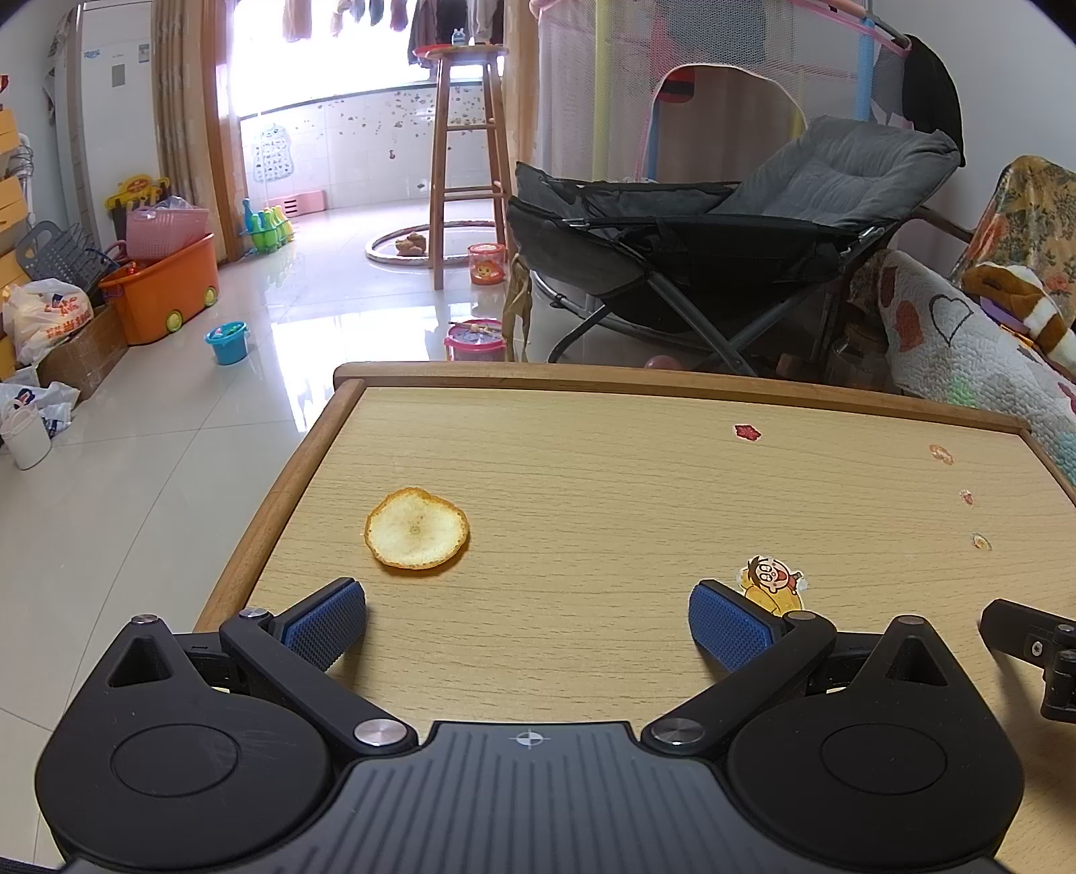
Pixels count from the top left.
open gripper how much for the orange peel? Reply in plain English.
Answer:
A grasp on the orange peel requires a jaw opening of about 4.1 cm.
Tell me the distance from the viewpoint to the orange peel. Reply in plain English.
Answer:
The camera is separated from the orange peel by 18.8 cm.
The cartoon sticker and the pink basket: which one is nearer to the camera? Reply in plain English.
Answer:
Out of the cartoon sticker and the pink basket, closest to the camera is the cartoon sticker.
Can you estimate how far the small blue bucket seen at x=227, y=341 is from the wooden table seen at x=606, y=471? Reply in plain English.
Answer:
Between the wooden table and the small blue bucket, the distance is 145.0 cm.
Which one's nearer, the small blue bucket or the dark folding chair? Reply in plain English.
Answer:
Weighing the small blue bucket against the dark folding chair for camera distance, the nearer is the dark folding chair.
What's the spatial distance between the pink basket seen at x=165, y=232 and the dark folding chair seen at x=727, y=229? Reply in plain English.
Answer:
The dark folding chair lies at a distance from the pink basket of about 186.7 cm.
